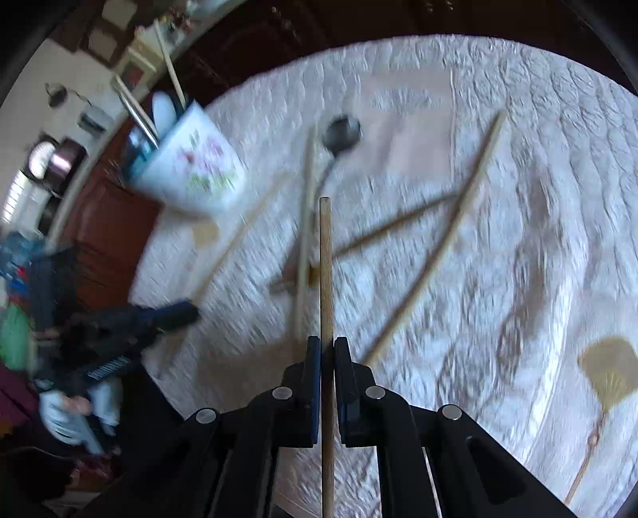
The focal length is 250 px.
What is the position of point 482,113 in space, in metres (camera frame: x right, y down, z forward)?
(0.143, -0.150, 0.144)

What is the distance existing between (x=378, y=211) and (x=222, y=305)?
0.519 ft

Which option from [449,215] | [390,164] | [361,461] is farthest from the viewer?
[390,164]

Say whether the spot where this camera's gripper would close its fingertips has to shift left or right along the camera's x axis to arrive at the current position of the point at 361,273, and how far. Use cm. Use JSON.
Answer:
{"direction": "right", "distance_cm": 2.6}

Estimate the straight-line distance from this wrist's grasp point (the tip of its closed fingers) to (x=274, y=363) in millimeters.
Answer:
58

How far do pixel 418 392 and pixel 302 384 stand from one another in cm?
7.3

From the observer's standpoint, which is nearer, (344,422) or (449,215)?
(344,422)

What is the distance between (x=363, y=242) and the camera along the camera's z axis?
169 millimetres

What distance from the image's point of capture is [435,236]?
145 millimetres

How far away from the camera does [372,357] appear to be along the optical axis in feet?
0.460

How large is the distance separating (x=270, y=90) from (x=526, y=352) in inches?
15.84

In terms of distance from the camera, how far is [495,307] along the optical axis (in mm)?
113

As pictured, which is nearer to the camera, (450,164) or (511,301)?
(511,301)

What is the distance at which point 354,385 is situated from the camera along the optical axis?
3.35 inches

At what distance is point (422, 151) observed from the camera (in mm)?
167

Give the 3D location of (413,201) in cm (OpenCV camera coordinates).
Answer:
(6.5, -5.8, 16.0)

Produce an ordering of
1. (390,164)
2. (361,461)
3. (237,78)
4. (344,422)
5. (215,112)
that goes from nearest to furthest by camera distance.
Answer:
(344,422) < (361,461) < (390,164) < (215,112) < (237,78)

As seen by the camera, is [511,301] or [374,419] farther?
[511,301]

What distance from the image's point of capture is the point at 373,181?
18.1 centimetres

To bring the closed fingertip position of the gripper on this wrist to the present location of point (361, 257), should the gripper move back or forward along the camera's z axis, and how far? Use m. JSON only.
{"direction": "forward", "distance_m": 0.037}

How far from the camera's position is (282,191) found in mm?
229

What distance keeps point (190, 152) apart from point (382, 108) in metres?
0.203

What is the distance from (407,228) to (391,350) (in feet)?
0.266

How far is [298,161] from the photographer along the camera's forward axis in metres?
0.233

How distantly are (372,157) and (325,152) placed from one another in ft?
0.176

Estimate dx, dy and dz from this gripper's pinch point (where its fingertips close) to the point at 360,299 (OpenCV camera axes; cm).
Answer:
(2.4, -2.6, 2.8)

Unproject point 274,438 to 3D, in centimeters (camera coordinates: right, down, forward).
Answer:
(-1.5, 5.1, 6.8)
